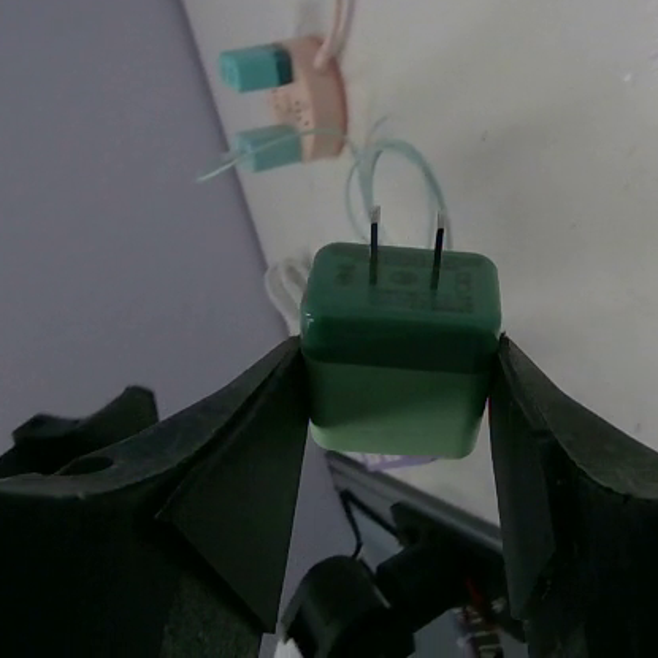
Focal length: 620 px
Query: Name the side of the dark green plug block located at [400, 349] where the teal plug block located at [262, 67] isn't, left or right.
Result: Right
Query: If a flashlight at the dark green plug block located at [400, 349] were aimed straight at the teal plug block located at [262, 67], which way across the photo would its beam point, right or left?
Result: Left
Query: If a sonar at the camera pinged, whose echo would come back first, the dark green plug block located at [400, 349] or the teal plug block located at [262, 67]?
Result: The dark green plug block
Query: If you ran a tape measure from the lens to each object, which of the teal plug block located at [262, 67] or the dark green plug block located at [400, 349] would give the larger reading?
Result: The teal plug block
